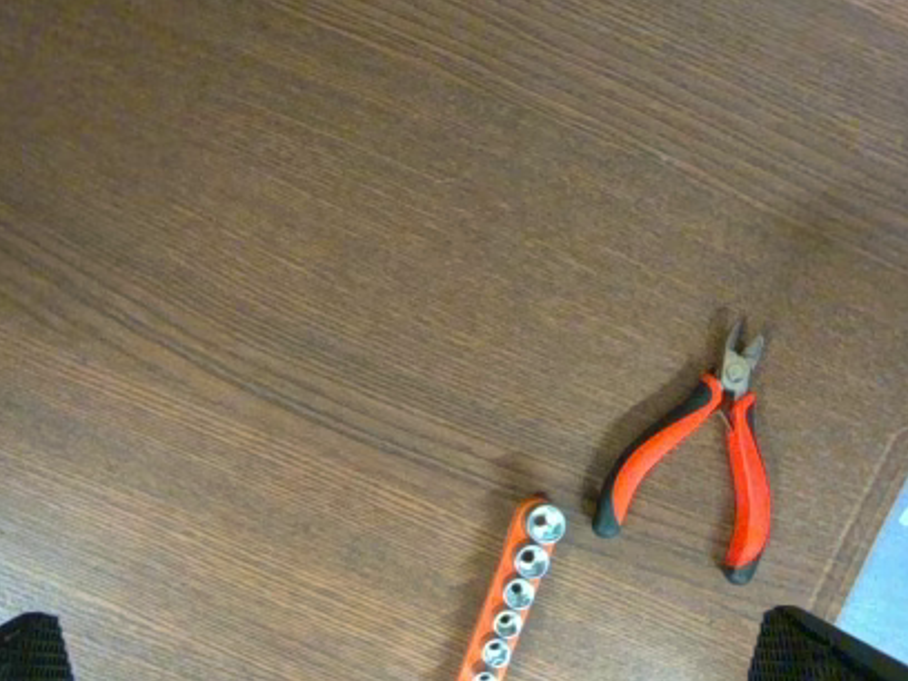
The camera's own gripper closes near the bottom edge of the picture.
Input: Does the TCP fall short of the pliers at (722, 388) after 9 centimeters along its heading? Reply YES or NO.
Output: YES
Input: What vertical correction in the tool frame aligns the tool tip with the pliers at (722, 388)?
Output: down 6.2 centimeters
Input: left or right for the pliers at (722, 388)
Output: right
